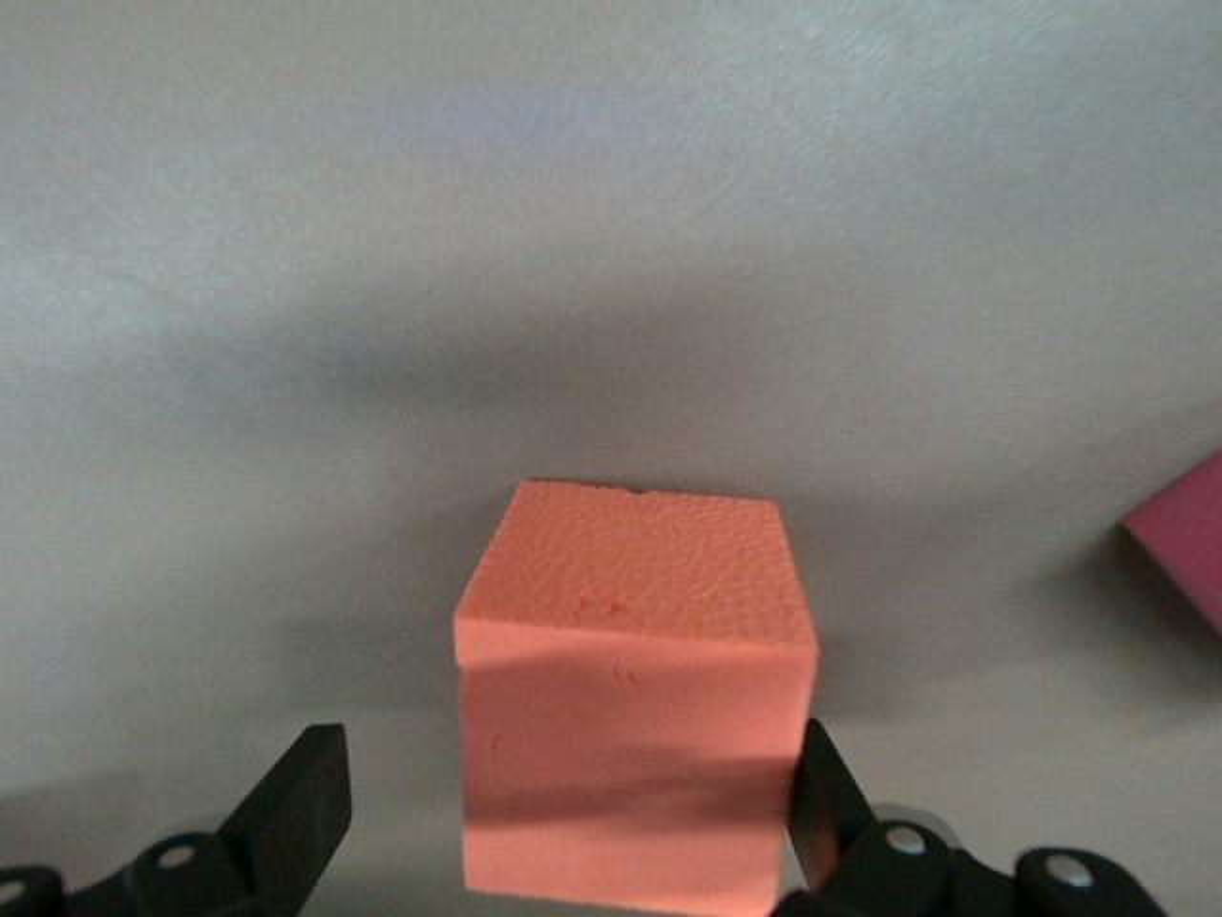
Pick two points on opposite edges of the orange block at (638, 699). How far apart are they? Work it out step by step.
True span: about 5.7 cm
Edges: (460, 684), (807, 714)
Span in pixels = sqrt((807 - 460)^2 + (714 - 684)^2) = 348 px
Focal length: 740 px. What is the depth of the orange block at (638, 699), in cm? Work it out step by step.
Distance = focal length * true span / span in pixels = 740 * 5.7 / 348 = 12.1 cm
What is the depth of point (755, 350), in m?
0.158
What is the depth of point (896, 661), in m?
0.180
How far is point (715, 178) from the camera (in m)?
0.147
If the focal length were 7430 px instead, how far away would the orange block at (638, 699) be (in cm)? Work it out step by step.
Distance = focal length * true span / span in pixels = 7430 * 5.7 / 348 = 121.7 cm
